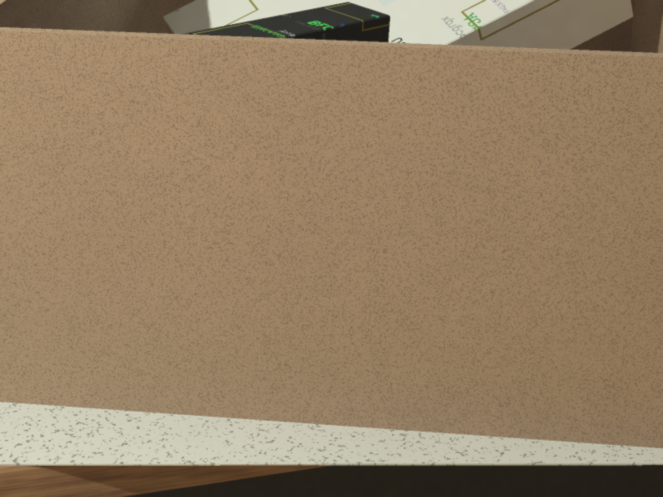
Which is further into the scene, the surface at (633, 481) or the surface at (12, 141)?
surface at (633, 481)
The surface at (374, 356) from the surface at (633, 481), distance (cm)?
115.7
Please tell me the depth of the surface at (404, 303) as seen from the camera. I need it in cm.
78.3
